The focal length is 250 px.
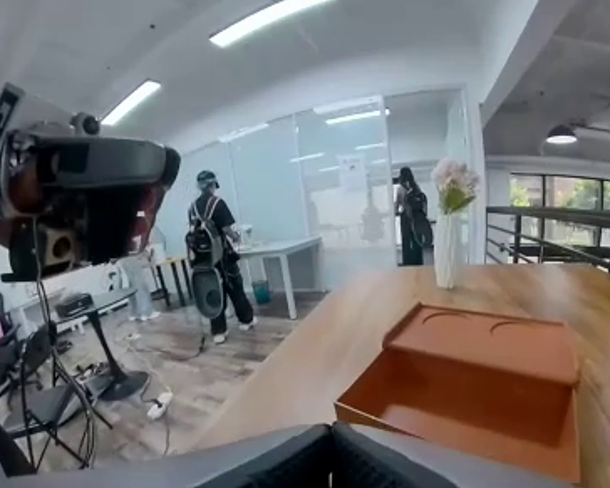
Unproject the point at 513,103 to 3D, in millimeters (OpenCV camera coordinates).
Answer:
(3854, -2937, 3803)

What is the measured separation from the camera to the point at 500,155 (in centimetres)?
409.6

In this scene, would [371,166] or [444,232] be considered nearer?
[444,232]

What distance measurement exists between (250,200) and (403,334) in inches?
137.11

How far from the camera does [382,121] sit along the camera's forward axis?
2.90 metres

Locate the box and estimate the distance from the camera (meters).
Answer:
(495, 339), 0.262 meters

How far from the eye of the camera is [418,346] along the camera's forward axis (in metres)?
0.29

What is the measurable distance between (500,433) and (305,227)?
321.4 centimetres

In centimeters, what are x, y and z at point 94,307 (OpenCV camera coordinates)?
(-141.0, 35.3, 140.2)

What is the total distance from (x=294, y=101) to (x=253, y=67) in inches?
33.57

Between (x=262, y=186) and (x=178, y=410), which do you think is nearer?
(x=178, y=410)

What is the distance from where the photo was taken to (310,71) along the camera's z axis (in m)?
3.10

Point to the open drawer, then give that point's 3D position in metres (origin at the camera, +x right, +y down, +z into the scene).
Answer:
(460, 408), at (0.195, 0.200, 0.237)

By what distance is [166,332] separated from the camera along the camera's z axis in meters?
2.61

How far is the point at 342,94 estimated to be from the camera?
9.858 feet

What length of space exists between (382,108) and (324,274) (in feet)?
7.25

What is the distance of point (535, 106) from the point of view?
11.911 ft

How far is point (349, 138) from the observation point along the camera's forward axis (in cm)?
306.9

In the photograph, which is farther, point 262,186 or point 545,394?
point 262,186
